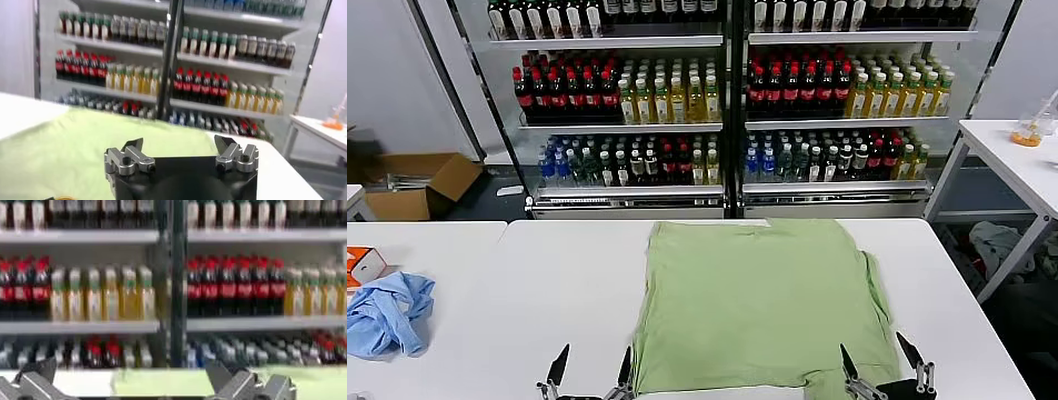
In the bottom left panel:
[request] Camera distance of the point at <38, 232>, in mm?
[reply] 1075 millimeters
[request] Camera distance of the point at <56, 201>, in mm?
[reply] 1087 millimeters
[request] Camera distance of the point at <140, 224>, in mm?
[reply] 1189 millimeters
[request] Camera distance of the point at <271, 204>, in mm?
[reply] 1230 millimeters
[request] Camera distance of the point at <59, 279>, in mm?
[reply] 1101 millimeters
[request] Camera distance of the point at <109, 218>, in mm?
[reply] 1151 millimeters
